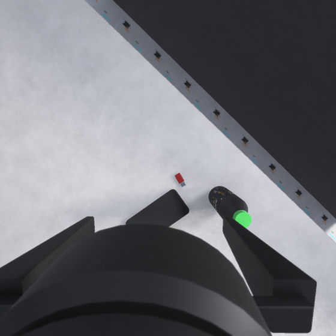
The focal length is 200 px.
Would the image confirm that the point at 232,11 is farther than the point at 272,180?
No

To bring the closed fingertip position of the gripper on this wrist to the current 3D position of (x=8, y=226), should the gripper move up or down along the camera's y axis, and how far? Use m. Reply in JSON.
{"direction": "down", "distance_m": 0.110}

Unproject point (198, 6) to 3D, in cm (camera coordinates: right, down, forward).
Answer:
(8.8, -46.8, 59.1)

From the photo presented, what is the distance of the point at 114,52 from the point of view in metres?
0.50

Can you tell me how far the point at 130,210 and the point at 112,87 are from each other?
31.6 cm

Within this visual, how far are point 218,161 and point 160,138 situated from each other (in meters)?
0.16

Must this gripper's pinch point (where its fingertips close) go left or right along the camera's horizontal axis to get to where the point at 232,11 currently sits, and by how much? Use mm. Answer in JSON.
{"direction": "right", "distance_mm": 168}

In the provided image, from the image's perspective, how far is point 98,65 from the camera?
1.636ft

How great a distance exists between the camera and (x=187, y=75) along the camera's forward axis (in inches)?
42.93

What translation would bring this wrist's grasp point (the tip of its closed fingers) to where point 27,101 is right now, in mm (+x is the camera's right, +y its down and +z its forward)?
(-342, -211, 348)

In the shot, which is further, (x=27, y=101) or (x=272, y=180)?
(x=272, y=180)

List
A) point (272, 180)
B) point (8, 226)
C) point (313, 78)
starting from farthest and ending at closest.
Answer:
point (272, 180) → point (8, 226) → point (313, 78)

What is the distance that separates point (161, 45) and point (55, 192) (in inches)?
35.80

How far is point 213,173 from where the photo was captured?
20.87 inches

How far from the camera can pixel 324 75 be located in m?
0.46

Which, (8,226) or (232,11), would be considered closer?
(232,11)

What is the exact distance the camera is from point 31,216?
0.54 meters

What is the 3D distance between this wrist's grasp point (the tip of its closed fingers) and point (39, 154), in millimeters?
492

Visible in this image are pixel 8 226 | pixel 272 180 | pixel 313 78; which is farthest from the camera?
pixel 272 180

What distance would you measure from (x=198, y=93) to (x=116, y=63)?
2.252ft

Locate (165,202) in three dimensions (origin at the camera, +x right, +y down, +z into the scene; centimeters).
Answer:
(-0.7, 9.1, 53.0)

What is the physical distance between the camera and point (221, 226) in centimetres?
54.6

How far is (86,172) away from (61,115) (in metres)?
0.16

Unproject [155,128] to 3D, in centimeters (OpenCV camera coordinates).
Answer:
(-3.3, -10.1, 51.6)

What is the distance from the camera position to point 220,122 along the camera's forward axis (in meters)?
1.12

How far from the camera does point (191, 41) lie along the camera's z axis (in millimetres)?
783

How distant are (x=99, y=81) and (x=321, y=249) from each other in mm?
735
